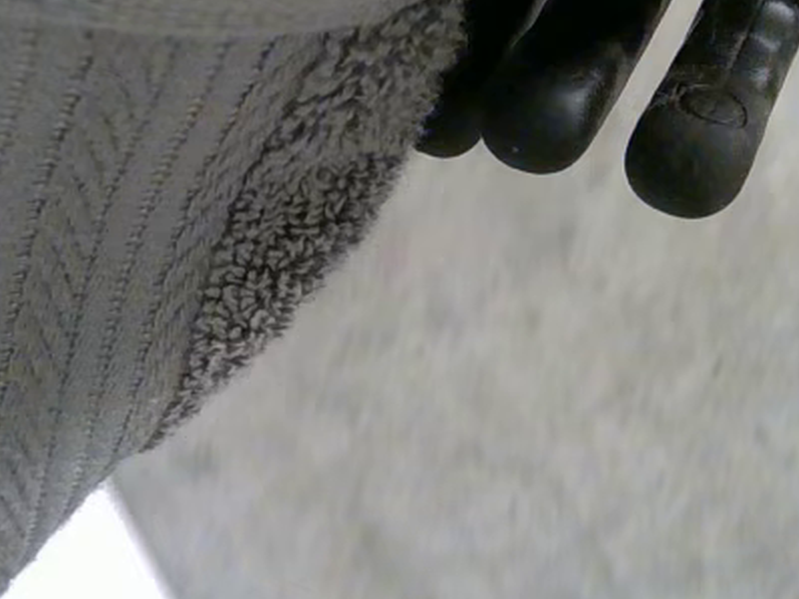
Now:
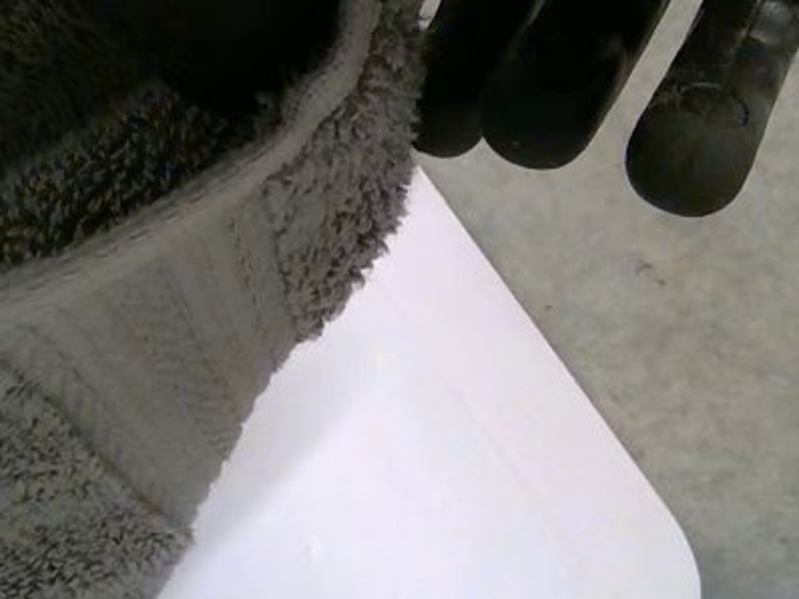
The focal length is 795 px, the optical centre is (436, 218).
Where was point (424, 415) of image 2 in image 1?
out of view
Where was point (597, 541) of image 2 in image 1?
out of view
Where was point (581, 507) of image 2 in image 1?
out of view
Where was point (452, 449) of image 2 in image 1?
out of view
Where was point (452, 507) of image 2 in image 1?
out of view
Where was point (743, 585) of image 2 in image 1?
out of view
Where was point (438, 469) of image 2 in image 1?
out of view
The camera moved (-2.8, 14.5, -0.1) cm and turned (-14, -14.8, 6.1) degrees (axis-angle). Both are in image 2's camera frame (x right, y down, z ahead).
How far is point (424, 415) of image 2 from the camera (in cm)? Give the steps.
In image 1: out of view, so can't triangulate
Estimated depth ≈ 47.8 cm
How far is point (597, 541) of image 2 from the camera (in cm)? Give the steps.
In image 1: out of view, so can't triangulate
Estimated depth ≈ 54.9 cm
